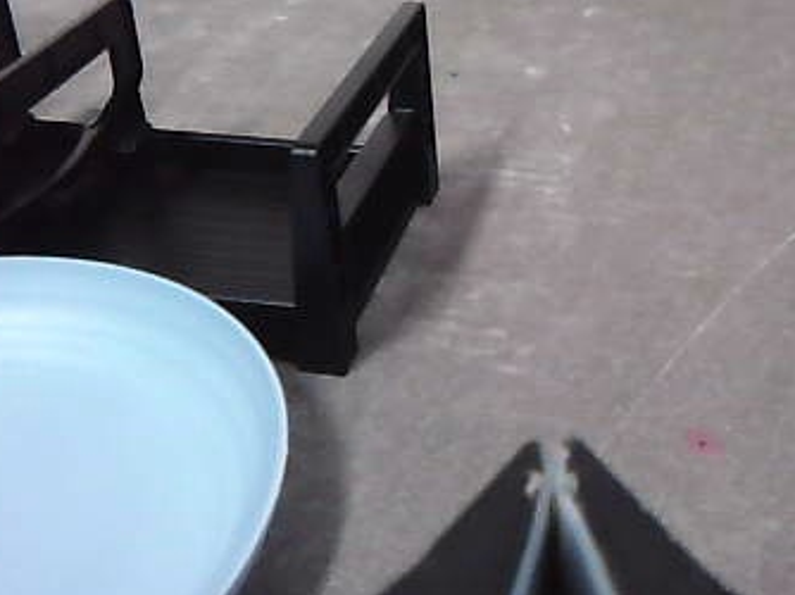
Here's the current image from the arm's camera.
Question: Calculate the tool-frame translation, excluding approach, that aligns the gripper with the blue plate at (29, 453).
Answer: 148 mm to the left / 89 mm down

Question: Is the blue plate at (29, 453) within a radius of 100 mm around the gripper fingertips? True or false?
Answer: false

